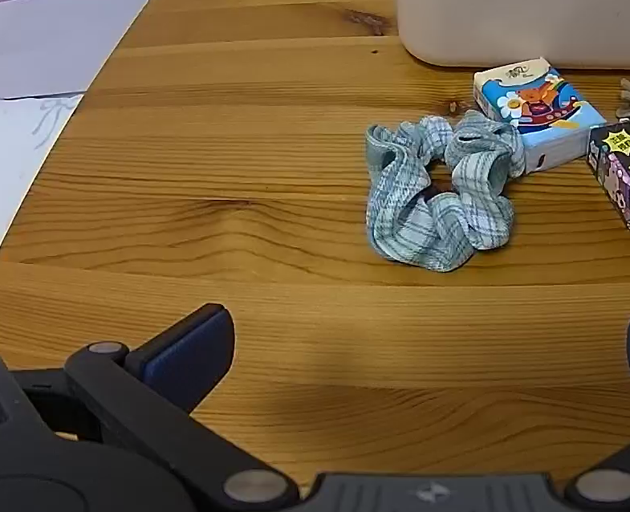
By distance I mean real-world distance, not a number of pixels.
spatial distance the spot at pixel 375,163 to the spot at pixel 416,220 ... 33mm
spatial distance the spot at pixel 364,34 to the spot at pixel 71,408 ... 342mm
spatial distance the spot at pixel 173,282 to the spot at pixel 540,358 ... 167mm
d_depth(the spot at pixel 290,152, the spot at pixel 375,163) ... 56mm
camera depth of the spot at pixel 364,34 ... 382mm
